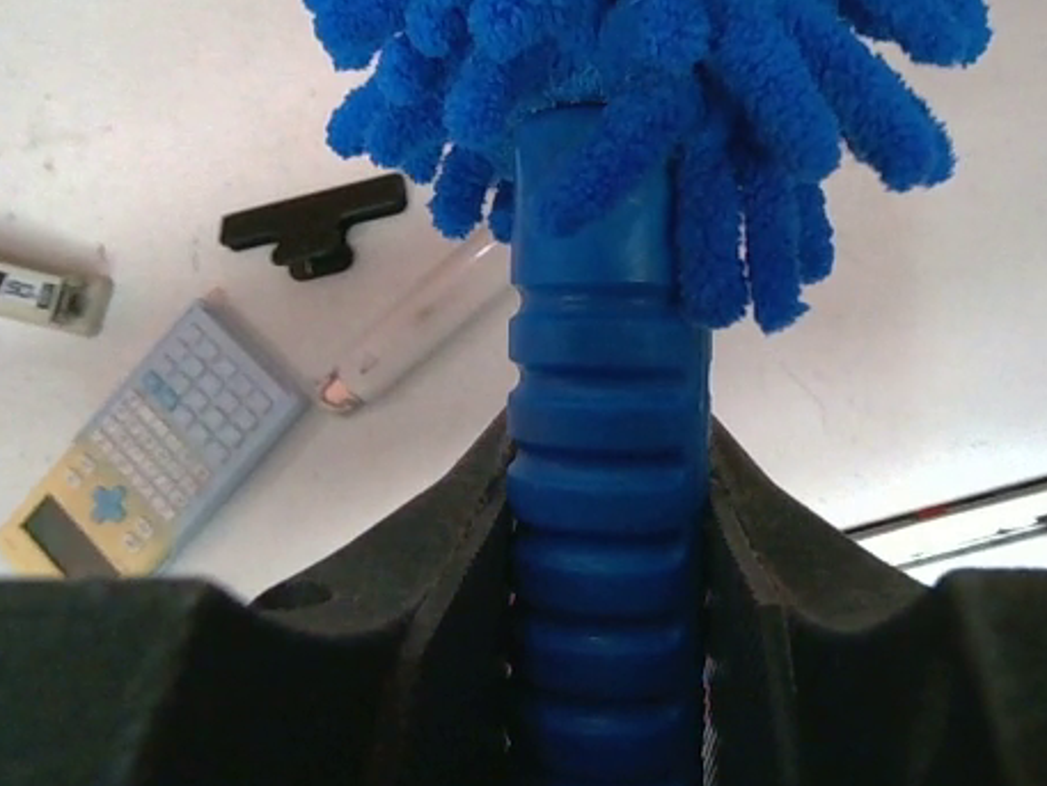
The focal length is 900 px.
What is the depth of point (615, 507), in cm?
10.7
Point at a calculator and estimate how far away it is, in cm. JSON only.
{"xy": [207, 406], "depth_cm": 44.1}
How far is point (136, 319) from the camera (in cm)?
47.3
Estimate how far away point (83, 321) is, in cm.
46.7
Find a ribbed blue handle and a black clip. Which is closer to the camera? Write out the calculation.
Ribbed blue handle: at (608, 402), depth ~ 10.8 cm
Black clip: at (308, 228), depth ~ 45.3 cm
Comparison: 10.8 < 45.3
Closer to the camera: ribbed blue handle
